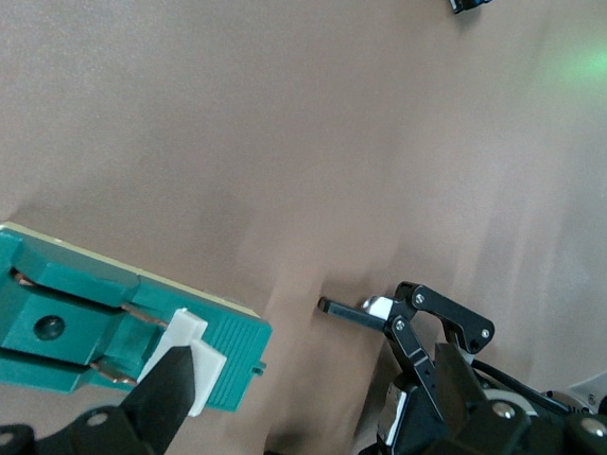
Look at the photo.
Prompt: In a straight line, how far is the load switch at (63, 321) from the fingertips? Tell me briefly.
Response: Measured from the fingertips, the load switch at (63, 321) is 9.1cm away.

